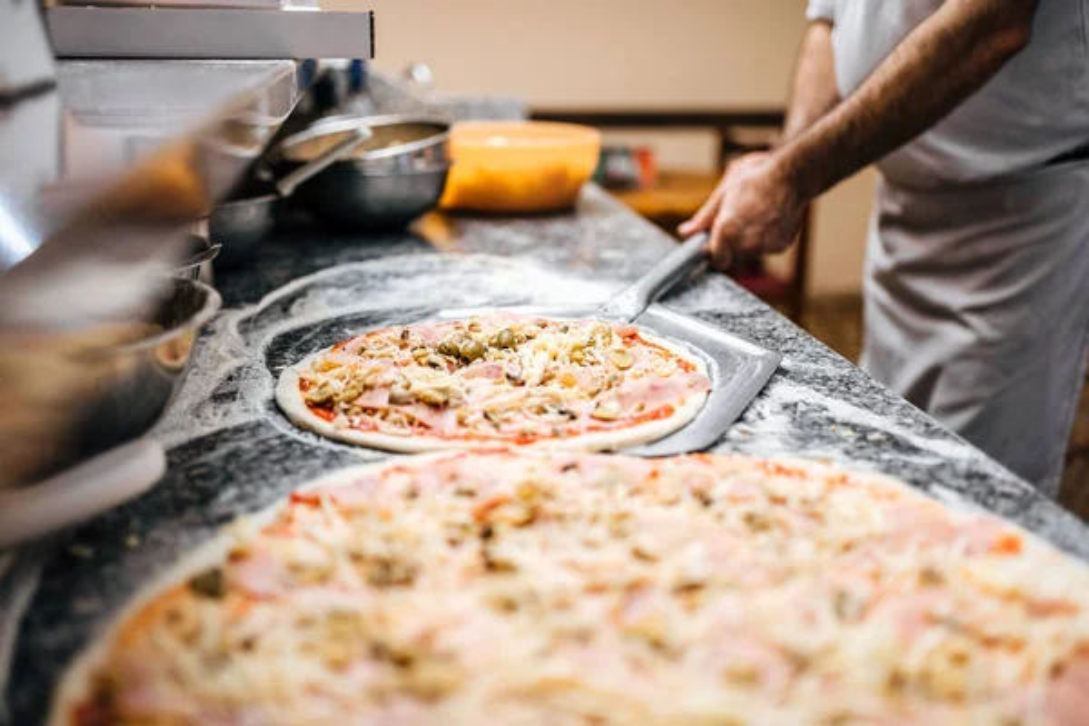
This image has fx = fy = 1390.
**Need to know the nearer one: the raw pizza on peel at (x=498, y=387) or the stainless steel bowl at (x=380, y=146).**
The raw pizza on peel.

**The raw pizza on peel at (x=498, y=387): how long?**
0.35m.

